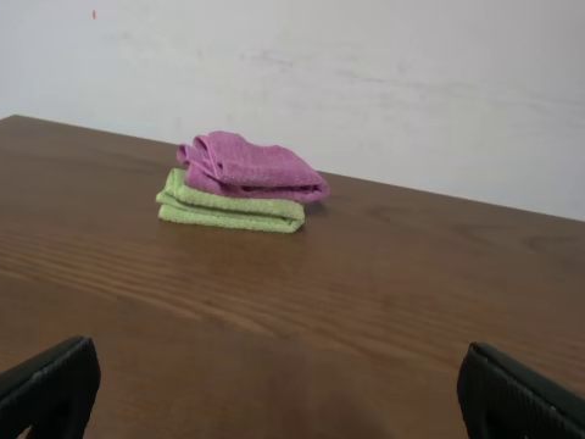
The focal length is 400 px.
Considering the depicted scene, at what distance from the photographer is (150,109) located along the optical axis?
653 millimetres

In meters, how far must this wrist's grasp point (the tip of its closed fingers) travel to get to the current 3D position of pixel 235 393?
0.201

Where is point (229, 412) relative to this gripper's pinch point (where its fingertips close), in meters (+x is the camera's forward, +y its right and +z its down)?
(0.165, -0.037, 0.094)

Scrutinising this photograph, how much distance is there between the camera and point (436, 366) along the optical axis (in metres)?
0.322

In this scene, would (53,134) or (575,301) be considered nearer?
(575,301)

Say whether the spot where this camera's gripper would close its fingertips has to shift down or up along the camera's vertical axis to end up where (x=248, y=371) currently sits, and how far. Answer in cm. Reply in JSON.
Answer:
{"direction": "down", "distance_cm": 7.8}

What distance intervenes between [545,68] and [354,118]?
0.264m

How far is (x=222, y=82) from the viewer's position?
618 mm

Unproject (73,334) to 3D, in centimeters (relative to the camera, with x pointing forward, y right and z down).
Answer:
(29.1, -16.6, 8.7)

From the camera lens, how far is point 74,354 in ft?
0.275

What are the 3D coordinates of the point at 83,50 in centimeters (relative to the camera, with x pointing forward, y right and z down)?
(62.4, -33.9, -27.4)

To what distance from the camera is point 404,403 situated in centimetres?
28.8

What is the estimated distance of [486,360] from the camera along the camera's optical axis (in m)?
0.086

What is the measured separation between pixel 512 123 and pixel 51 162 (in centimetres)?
65.4

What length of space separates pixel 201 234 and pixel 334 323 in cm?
17.6

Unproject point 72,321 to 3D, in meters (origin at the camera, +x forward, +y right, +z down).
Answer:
(0.302, -0.173, 0.080)

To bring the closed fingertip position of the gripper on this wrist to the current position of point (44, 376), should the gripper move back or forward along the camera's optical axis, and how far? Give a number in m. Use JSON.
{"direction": "back", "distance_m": 0.022}

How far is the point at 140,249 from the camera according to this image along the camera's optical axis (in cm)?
39.1

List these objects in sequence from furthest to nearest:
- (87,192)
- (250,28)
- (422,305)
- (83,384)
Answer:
(250,28) > (87,192) > (422,305) > (83,384)

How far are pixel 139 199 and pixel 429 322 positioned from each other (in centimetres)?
34.9

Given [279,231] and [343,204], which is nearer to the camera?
[279,231]

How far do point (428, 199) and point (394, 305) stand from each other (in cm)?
26.5

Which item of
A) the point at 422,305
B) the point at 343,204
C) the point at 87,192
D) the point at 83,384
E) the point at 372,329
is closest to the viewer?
the point at 83,384

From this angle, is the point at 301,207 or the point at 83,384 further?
the point at 301,207

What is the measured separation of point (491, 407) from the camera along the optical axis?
0.274 ft

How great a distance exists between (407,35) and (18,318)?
56.2 cm

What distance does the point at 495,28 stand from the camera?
1.765ft
